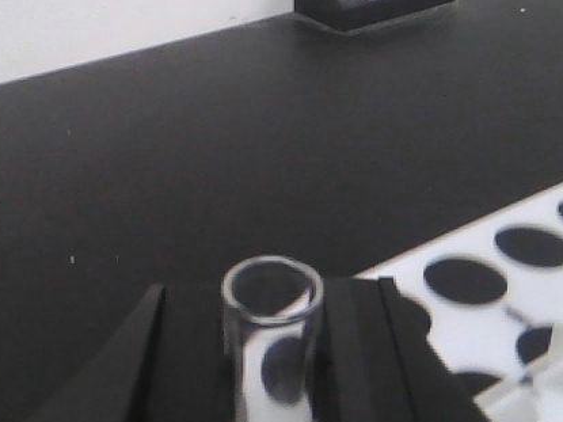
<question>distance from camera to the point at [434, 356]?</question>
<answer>3.8 inches.</answer>
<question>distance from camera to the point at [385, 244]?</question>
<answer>14.6 inches.</answer>
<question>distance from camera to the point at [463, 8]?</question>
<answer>26.9 inches.</answer>
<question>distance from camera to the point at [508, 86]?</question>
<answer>20.8 inches.</answer>
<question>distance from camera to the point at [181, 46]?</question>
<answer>25.0 inches.</answer>
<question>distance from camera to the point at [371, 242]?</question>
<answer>14.7 inches.</answer>
